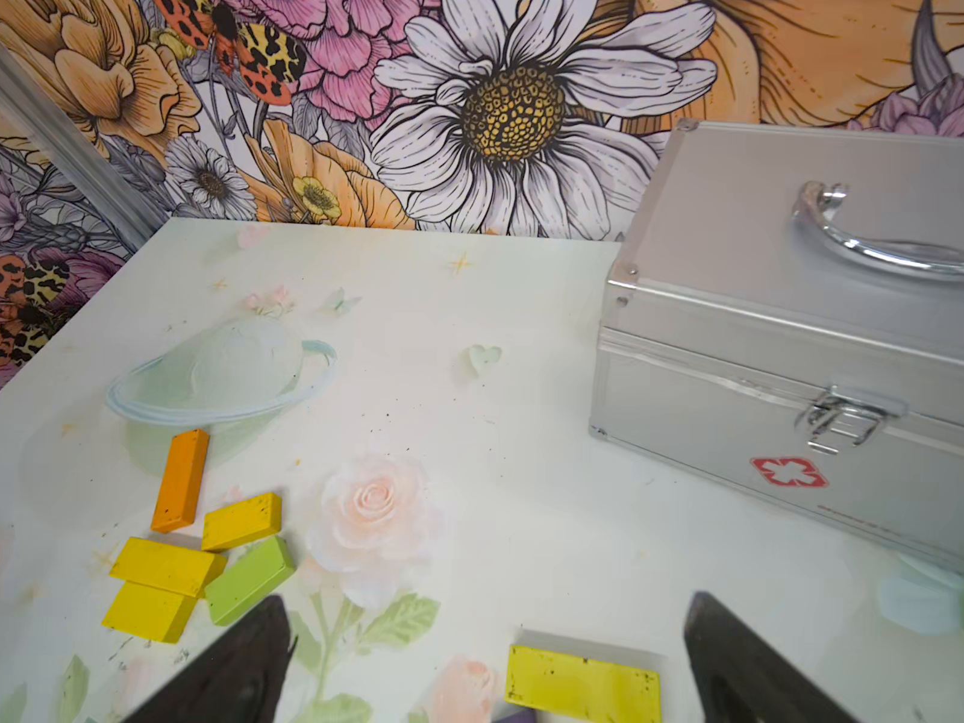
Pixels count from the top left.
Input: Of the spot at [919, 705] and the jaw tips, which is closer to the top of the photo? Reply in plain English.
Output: The jaw tips are nearer the top of the photo than the spot at [919, 705].
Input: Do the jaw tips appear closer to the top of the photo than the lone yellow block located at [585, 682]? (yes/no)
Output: Yes.
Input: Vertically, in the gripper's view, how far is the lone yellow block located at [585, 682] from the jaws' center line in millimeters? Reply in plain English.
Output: The gripper-frame vertical offset from the gripper line to the lone yellow block located at [585, 682] comes out to 170mm down.
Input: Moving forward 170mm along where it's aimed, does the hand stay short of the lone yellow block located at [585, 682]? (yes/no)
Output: No.
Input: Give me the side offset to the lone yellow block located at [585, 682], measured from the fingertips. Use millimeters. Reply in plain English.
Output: The left-right offset of the lone yellow block located at [585, 682] with respect to the end effector is 58mm right.
